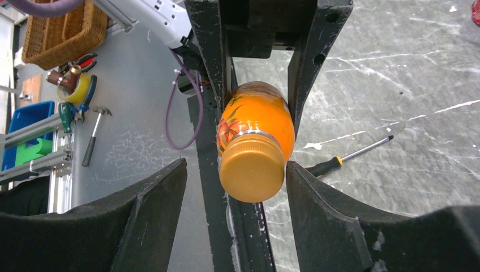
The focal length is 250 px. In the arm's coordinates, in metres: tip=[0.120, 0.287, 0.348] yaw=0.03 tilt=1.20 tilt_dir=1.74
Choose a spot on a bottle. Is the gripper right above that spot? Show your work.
Bottle: pixel (255, 132)
Spot straight below the gripper: (234, 165)
Error right in the image ≈ 0.010 m
Error up in the image ≈ 0.023 m
Image right, in the arm's axes = (cos(yaw), sin(yaw)) = (cos(0.03), sin(0.03)) = (1.000, 0.030)
Image up, in the arm's axes = (-sin(yaw), cos(yaw)) = (-0.030, 1.000)
Move = error right × image right + error up × image up = 0.010 × (1.000, 0.030) + 0.023 × (-0.030, 1.000) = (0.009, 0.023) m
Goal = tip + move = (0.120, 0.287) + (0.009, 0.023) = (0.129, 0.310) m
Length of the move = √(0.009² + 0.023²) = 0.025 m
Lined up (within 0.02 m)? 0.025 ≥ 0.02, so no
